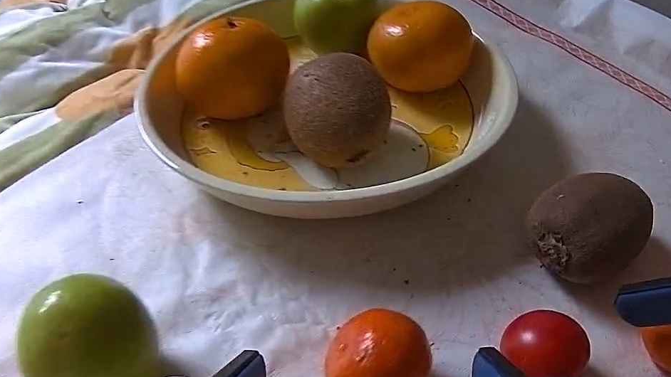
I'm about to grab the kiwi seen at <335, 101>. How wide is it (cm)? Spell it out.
Five centimetres

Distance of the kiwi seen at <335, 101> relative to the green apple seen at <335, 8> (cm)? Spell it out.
Nine centimetres

